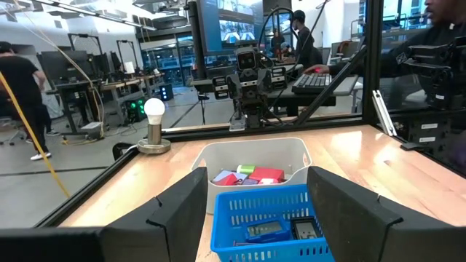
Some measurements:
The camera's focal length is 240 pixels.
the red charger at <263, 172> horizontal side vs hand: right
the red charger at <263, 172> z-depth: 45 cm
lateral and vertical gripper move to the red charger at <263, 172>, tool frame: 4 cm right, 17 cm down
